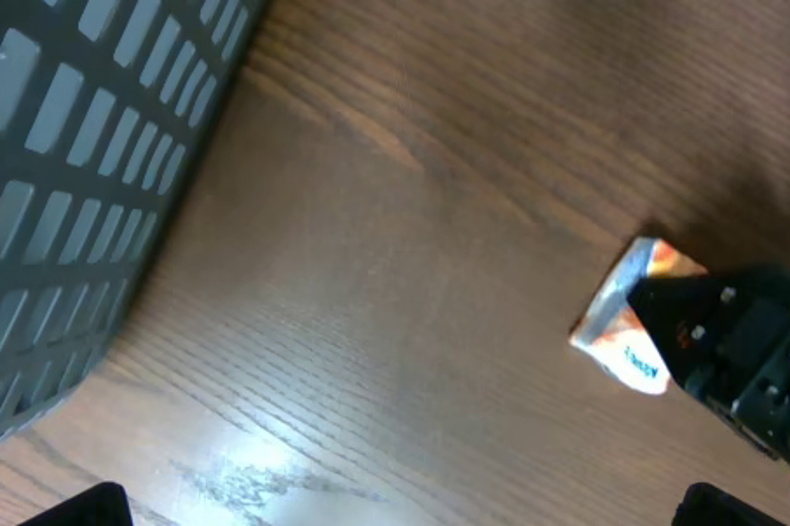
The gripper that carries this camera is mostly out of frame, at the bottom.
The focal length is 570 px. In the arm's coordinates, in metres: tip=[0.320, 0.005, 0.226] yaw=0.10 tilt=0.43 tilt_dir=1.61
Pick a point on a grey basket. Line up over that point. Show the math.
Grey basket: pixel (30, 105)
Spot straight below the gripper: (383, 360)
Error right in the image ≈ -0.098 m
Error up in the image ≈ 0.086 m
Image right, in the arm's axes = (cos(yaw), sin(yaw)) = (cos(0.10), sin(0.10)) = (0.995, 0.100)
Image up, in the arm's axes = (-sin(yaw), cos(yaw)) = (-0.100, 0.995)
Move = error right × image right + error up × image up = -0.098 × (0.995, 0.100) + 0.086 × (-0.100, 0.995) = (-0.106, 0.076) m
Target = tip + move = (0.320, 0.005) + (-0.106, 0.076) = (0.214, 0.081) m
Distance to move = √((-0.106)² + 0.076²) = 0.130 m
Lined up before moving (within 0.02 m)? 0.130 ≥ 0.02, so no
